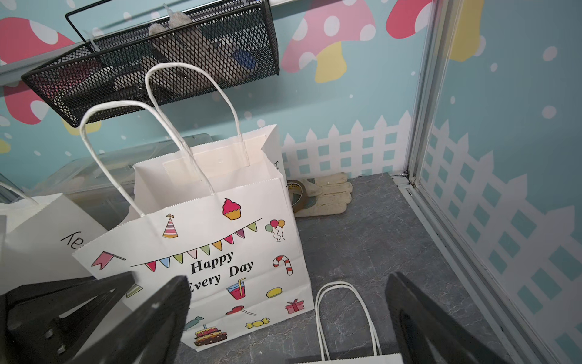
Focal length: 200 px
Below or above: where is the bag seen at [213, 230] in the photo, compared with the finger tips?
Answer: above
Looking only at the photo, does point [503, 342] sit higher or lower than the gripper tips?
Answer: lower
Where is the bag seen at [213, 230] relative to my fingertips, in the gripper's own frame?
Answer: 7.9cm left, 5.6cm down and 10.5cm forward
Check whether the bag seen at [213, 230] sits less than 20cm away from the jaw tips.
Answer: yes
